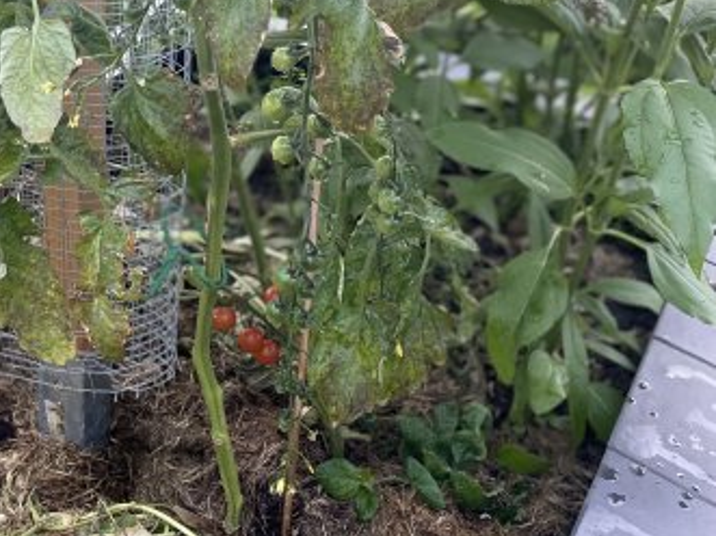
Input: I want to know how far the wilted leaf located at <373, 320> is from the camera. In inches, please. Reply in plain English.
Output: The z-distance from the camera to the wilted leaf located at <373, 320> is 71.9in.
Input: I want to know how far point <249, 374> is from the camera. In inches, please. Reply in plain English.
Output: The z-distance from the camera to point <249, 374> is 83.6in.
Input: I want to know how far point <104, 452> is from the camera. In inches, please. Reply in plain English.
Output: The z-distance from the camera to point <104, 452> is 80.2in.
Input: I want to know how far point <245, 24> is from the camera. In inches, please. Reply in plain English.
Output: The z-distance from the camera to point <245, 24> is 65.8in.
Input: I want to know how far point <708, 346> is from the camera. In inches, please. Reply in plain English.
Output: The z-distance from the camera to point <708, 346> is 85.7in.
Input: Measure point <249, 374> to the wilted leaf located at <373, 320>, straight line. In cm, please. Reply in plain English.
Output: The estimated distance from the wilted leaf located at <373, 320> to point <249, 374> is 33.1cm.
